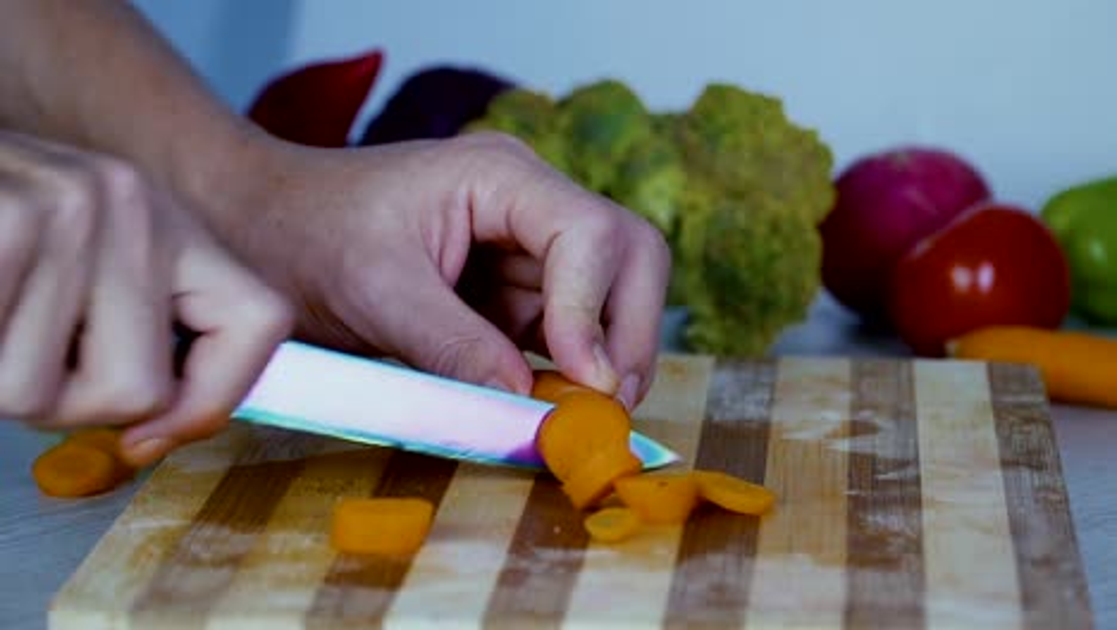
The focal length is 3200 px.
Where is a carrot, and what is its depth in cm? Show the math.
Position in the image: (380, 526)
Endpoints: (330, 528), (433, 519)
Apparent size = √((433 - 330)² + (528 - 519)²) = 103 px
Actual size ≈ 2.8 cm
Depth = focal length · actual size / apparent size = 3200 · 2.8 / 103 = 87.0 cm
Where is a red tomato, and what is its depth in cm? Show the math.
Position in the image: (979, 278)
Endpoints: (891, 309), (1060, 251)
Apparent size = √((1060 - 891)² + (309 - 251)²) = 179 px
Actual size ≈ 6.5 cm
Depth = focal length · actual size / apparent size = 3200 · 6.5 / 179 = 116.2 cm
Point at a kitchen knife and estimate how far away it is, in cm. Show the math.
Position in the image: (402, 409)
Endpoints: (254, 385), (674, 456)
Apparent size = √((674 - 254)² + (456 - 385)²) = 426 px
Actual size ≈ 11.9 cm
Depth = focal length · actual size / apparent size = 3200 · 11.9 / 426 = 89.4 cm
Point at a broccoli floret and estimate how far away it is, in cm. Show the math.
Position in the image: (700, 196)
Endpoints: (509, 91), (819, 282)
Apparent size = √((819 - 509)² + (282 - 91)²) = 364 px
Actual size ≈ 13.1 cm
Depth = focal length · actual size / apparent size = 3200 · 13.1 / 364 = 115.2 cm
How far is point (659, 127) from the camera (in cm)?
115.7
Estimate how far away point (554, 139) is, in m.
1.15
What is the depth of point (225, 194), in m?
1.01
